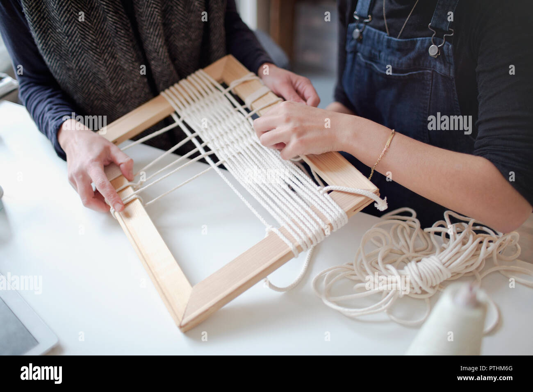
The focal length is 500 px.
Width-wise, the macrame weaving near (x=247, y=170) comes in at 0.258 metres.
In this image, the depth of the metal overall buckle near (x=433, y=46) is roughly 0.641 metres.
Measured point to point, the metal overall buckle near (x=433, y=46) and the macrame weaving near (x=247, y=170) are 0.291 metres apart.
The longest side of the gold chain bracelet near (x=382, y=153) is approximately 0.062 metres.
